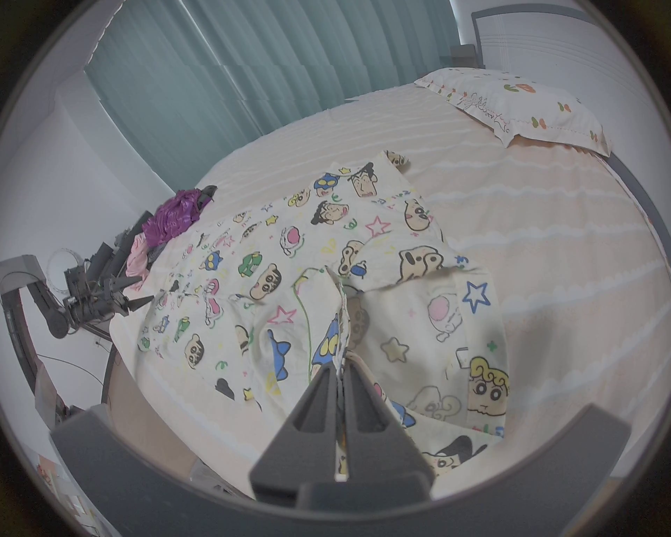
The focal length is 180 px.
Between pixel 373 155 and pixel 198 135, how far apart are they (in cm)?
192.5

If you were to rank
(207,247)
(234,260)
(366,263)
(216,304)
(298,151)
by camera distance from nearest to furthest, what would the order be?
(366,263) < (216,304) < (234,260) < (207,247) < (298,151)

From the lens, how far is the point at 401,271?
15.1cm

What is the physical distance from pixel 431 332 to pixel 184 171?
2.542 m

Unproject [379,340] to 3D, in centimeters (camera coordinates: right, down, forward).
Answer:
(3.6, 5.7, 13.7)

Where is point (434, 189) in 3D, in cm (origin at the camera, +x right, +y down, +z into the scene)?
(13.6, -10.8, 21.6)

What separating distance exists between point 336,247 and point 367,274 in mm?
64

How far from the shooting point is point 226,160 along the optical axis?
3.476 ft

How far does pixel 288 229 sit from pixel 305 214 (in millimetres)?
35

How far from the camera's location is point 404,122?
0.382 m

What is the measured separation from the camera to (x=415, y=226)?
0.180m

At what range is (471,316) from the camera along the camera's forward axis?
4.99 inches

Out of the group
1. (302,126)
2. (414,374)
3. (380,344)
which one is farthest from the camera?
(302,126)

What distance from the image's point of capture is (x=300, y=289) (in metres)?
0.179

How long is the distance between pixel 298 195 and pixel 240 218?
0.486 feet

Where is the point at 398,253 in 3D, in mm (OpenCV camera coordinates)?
(57, -14, 158)

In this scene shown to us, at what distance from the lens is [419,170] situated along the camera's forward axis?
248 mm

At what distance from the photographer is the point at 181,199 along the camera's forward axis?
1.772 ft

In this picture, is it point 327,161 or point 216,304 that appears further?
point 327,161

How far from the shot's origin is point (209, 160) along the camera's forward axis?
4.750 feet

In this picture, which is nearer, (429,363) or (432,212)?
(429,363)

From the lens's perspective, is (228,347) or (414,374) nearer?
(414,374)

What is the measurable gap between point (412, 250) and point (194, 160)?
2.293 m
